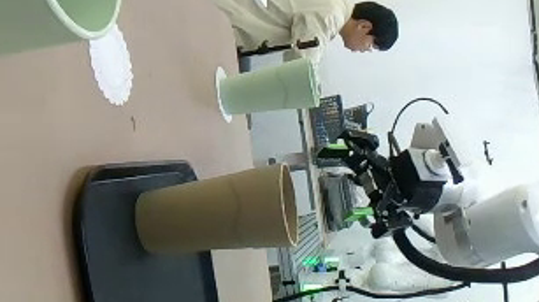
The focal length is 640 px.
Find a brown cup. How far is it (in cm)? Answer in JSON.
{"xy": [241, 208], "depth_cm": 60.3}
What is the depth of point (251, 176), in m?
0.62
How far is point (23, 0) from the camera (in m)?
0.21
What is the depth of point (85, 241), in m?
0.52
